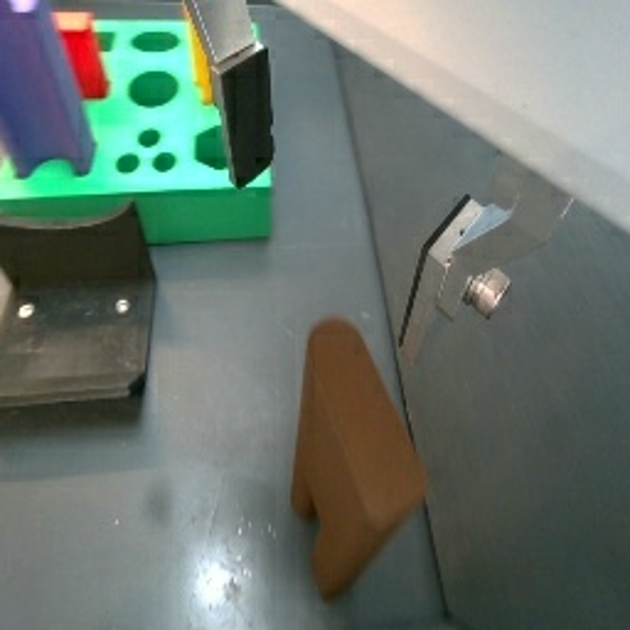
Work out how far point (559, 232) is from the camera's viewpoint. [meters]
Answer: About 0.256 m from the camera.
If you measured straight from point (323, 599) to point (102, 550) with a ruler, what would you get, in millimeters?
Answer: I'd say 147 mm.
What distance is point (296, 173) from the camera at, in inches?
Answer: Somewhere near 16.8 in.
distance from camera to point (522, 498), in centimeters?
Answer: Roughly 22.8 cm.
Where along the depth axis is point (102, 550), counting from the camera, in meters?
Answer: I'd estimate 0.249 m.
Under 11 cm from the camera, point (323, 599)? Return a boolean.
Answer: false
